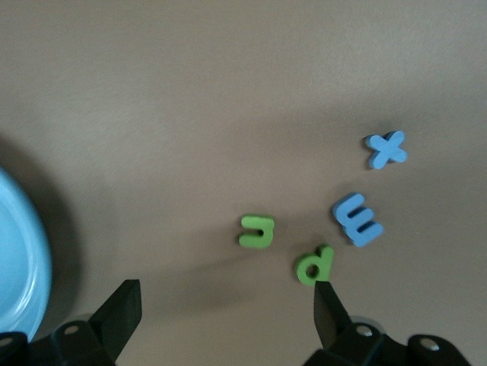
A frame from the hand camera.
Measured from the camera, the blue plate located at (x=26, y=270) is 9 inches away.
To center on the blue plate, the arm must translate left.
